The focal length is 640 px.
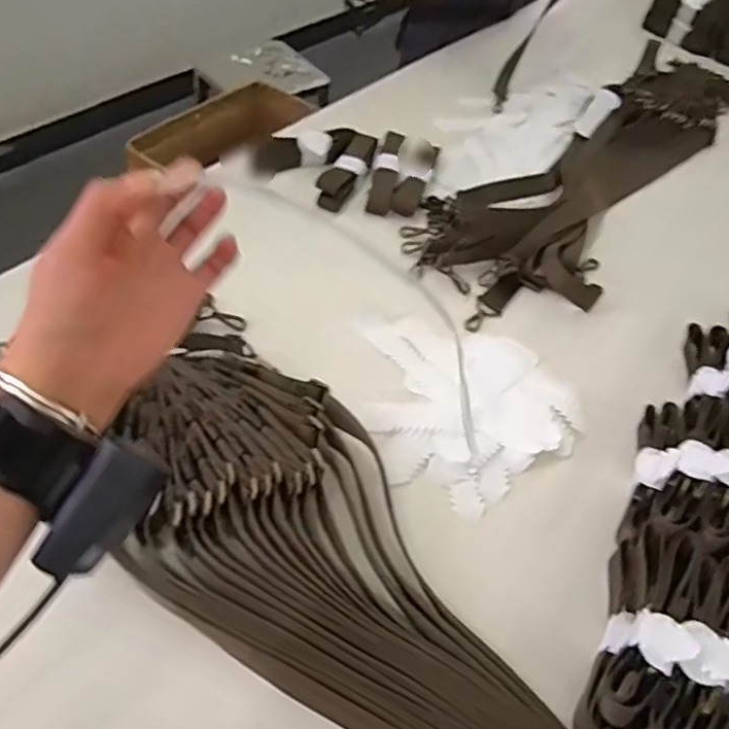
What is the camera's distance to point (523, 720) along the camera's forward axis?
53.2 centimetres

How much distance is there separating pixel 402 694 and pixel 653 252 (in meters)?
0.782

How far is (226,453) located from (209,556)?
106 mm

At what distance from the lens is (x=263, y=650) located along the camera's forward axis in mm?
557

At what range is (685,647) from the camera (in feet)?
1.700

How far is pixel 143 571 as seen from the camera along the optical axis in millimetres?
555

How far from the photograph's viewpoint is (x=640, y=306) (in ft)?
3.007

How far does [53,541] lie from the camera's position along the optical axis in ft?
1.009

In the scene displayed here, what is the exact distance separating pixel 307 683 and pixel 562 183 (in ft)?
2.837

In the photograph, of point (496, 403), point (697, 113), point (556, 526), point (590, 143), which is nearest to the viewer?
point (556, 526)

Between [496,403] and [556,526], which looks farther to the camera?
[496,403]

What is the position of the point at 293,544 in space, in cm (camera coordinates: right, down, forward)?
(-6.6, 16.9, 60.2)

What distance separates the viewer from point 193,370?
71.3 centimetres

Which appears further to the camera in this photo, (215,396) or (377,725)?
(215,396)

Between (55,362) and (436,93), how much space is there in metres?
1.141

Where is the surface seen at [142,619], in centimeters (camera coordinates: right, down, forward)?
(-18.8, 21.6, 54.3)

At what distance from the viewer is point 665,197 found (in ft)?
3.732

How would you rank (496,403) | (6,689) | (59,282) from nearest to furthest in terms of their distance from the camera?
(59,282) → (6,689) → (496,403)

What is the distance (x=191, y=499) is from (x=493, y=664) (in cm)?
31.4

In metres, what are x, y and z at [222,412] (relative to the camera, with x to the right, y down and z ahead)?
(-0.152, 0.051, 0.685)

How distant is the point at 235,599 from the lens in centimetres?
57.0

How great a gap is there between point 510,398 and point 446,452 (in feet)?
0.363

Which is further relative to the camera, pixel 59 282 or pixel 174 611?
pixel 174 611
